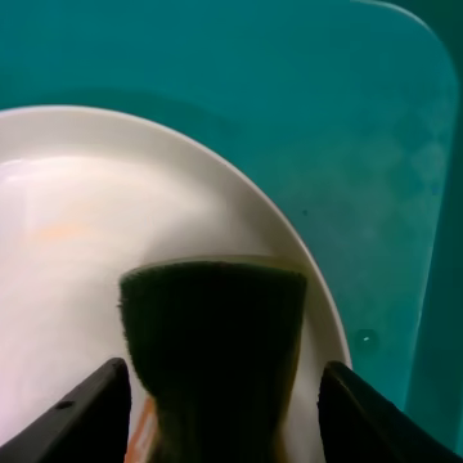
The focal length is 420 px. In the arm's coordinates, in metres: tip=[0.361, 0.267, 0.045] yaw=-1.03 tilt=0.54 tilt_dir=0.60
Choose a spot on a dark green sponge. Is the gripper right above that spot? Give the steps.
Dark green sponge: at (215, 340)
Where the gripper would land: (227, 348)
Gap right in the picture ≈ -0.004 m
Gap up in the picture ≈ 0.003 m
Picture right, in the arm's axes = (cos(yaw), sin(yaw)) = (cos(-1.03), sin(-1.03)) = (0.515, -0.857)
Picture up, in the arm's axes = (-sin(yaw), cos(yaw)) = (0.857, 0.515)
Move = gap right × picture right + gap up × picture up = -0.004 × (0.515, -0.857) + 0.003 × (0.857, 0.515) = (0.001, 0.005) m
Target = tip + move = (0.361, 0.267) + (0.001, 0.005) = (0.362, 0.272) m
Distance to move = √(0.001² + 0.005²) = 0.005 m
Lined up (within 0.02 m)? 0.005 < 0.02, so yes
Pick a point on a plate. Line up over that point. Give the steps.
Plate: at (9, 259)
Where the gripper would land: (227, 348)
Gap right in the picture ≈ -0.079 m
Gap up in the picture ≈ 0.030 m
Picture right, in the arm's axes = (cos(yaw), sin(yaw)) = (cos(-1.03), sin(-1.03)) = (0.515, -0.857)
Picture up, in the arm's axes = (-sin(yaw), cos(yaw)) = (0.857, 0.515)
Move = gap right × picture right + gap up × picture up = -0.079 × (0.515, -0.857) + 0.030 × (0.857, 0.515) = (-0.015, 0.083) m
Target = tip + move = (0.361, 0.267) + (-0.015, 0.083) = (0.346, 0.350) m
Distance to move = √((-0.015)² + 0.083²) = 0.084 m
Lined up already (within 0.02 m)? 0.084 ≥ 0.02, so no
